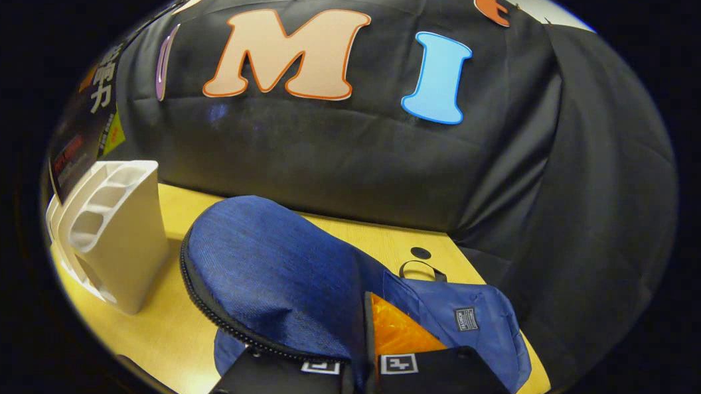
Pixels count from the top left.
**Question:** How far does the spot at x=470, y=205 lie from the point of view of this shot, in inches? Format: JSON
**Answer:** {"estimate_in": 20.2}

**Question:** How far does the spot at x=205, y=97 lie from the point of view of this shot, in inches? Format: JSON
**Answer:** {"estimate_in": 15.0}

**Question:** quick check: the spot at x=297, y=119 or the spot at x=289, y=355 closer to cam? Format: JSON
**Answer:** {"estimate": "spot at x=289, y=355"}

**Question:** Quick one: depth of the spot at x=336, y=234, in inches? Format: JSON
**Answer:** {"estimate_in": 18.8}

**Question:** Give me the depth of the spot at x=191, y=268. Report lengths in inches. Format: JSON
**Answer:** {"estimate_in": 3.5}

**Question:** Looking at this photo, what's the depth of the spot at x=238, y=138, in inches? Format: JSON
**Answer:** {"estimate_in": 17.5}

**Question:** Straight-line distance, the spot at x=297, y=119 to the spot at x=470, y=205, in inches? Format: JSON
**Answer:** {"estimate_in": 19.9}

